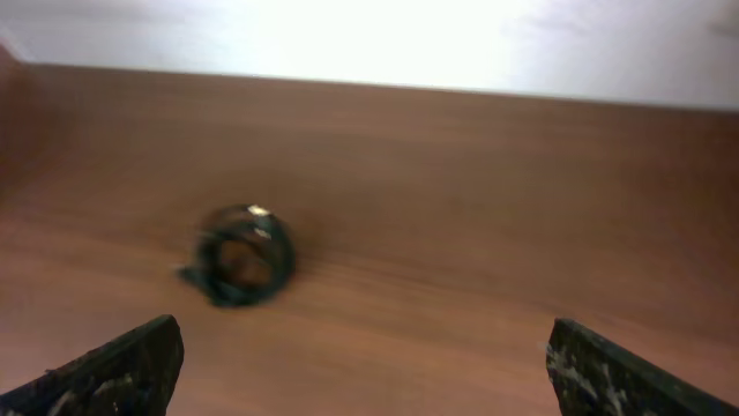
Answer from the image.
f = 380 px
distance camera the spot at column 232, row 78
Roughly 31.5 inches
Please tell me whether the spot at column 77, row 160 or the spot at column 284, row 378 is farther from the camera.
The spot at column 77, row 160
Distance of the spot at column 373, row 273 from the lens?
Roughly 19.3 inches
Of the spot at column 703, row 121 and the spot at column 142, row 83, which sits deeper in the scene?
The spot at column 142, row 83
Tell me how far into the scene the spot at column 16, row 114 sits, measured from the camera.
Roughly 30.8 inches
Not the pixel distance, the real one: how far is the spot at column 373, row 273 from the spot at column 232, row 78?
Roughly 22.0 inches
